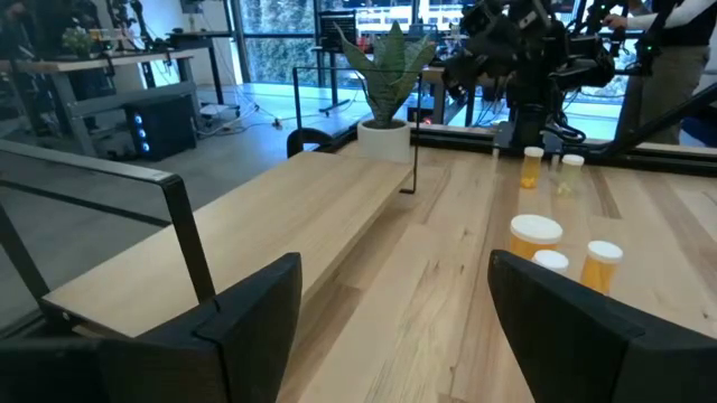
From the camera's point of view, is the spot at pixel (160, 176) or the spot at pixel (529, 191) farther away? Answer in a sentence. The farther one is the spot at pixel (529, 191).
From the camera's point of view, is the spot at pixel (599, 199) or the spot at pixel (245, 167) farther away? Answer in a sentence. The farther one is the spot at pixel (245, 167).
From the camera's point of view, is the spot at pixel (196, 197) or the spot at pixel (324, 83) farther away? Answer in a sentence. The farther one is the spot at pixel (324, 83).
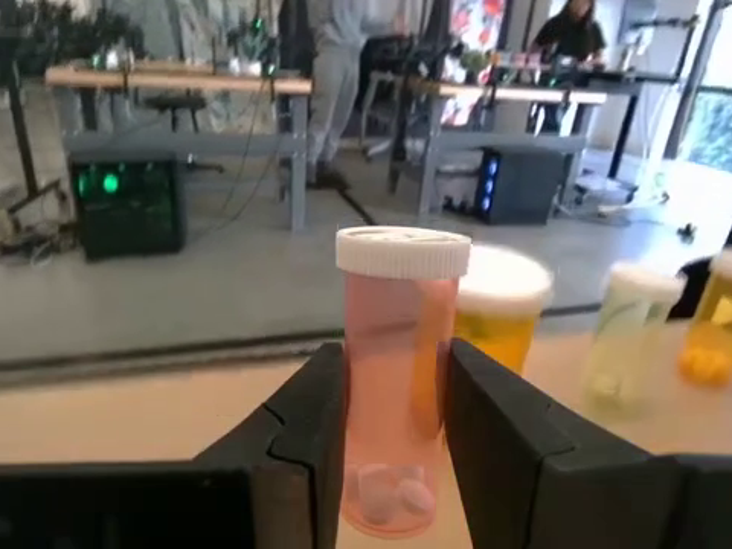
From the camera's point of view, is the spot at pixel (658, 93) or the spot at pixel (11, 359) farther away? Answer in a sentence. The farther one is the spot at pixel (658, 93).
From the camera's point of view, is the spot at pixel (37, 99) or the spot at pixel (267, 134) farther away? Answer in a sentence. The farther one is the spot at pixel (37, 99).
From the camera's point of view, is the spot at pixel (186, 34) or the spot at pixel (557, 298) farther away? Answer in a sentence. The farther one is the spot at pixel (186, 34).
